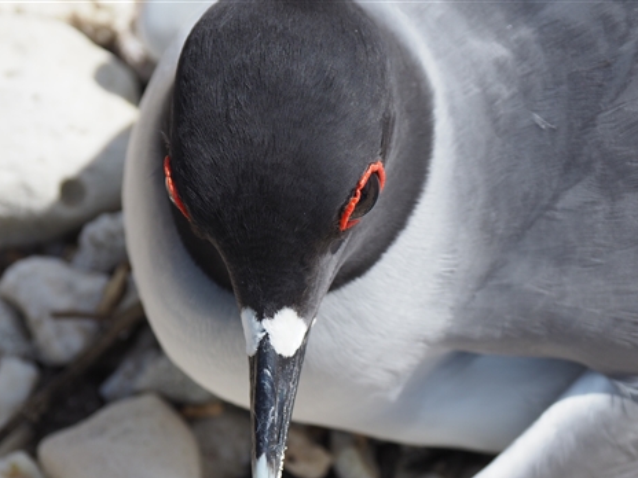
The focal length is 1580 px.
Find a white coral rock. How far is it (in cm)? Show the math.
Pixel: (52, 300)
Endpoints: (28, 257), (80, 350)
Apparent span = √((80 - 28)² + (350 - 257)²) = 107 px
True span ≈ 2.5 cm
Distance = focal length × true span / apparent span = 1580 × 2.5 / 107 = 36.9 cm
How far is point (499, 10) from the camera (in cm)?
30.3
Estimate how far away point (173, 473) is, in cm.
33.9
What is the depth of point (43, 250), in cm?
39.3
